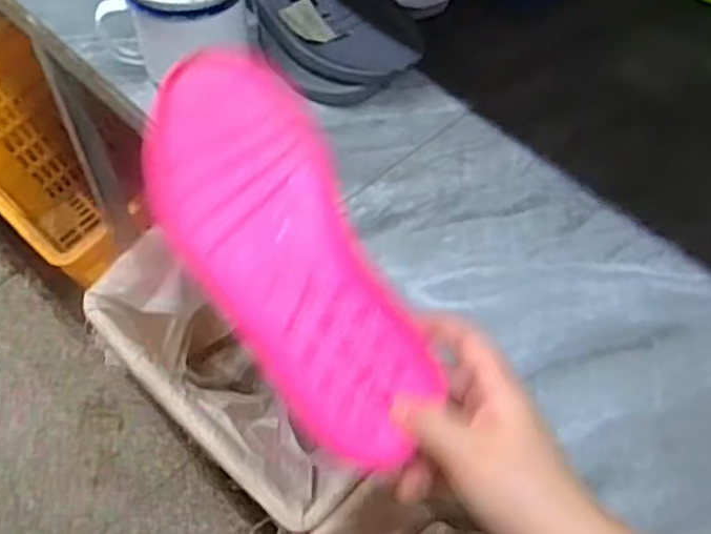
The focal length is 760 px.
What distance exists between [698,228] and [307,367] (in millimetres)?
432

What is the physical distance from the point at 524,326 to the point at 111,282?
695mm

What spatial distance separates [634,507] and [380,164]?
34.8 cm

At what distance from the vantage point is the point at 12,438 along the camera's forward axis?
151.3cm

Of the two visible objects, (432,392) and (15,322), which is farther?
(15,322)

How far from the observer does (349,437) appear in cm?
39.4

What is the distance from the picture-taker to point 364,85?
0.697 metres

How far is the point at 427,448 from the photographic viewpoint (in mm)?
374

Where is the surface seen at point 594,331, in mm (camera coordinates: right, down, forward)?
(185, 50, 579)

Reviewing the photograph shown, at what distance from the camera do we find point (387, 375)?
1.314 ft

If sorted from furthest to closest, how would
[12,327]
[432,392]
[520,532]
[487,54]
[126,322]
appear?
[12,327], [126,322], [487,54], [432,392], [520,532]

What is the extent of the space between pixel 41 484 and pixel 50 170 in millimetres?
622

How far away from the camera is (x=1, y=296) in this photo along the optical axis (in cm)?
168.7

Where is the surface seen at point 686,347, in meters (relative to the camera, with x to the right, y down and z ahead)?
(0.257, 0.062, 0.578)

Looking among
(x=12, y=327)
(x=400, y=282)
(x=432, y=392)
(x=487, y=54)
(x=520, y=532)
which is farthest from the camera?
(x=12, y=327)

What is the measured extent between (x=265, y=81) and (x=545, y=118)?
0.391 metres

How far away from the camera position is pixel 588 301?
0.598 meters

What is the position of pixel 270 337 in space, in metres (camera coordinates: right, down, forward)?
(-0.045, 0.038, 0.404)

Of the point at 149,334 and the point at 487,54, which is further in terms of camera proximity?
the point at 149,334

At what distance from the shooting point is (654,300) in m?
0.602

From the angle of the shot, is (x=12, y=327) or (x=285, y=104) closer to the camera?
(x=285, y=104)

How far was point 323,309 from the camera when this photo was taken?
0.409 meters

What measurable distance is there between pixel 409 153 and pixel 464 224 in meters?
0.092
